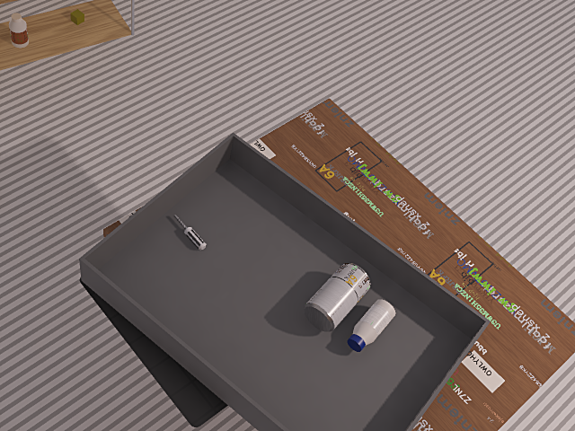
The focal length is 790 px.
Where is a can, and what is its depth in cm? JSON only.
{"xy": [337, 297], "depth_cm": 137.4}
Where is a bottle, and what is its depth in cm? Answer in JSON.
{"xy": [371, 325], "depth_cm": 138.1}
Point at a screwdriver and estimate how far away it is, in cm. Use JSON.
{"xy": [192, 235], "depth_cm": 145.6}
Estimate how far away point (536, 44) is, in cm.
295.0
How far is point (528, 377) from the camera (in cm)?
142.5
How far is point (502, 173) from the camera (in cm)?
255.3
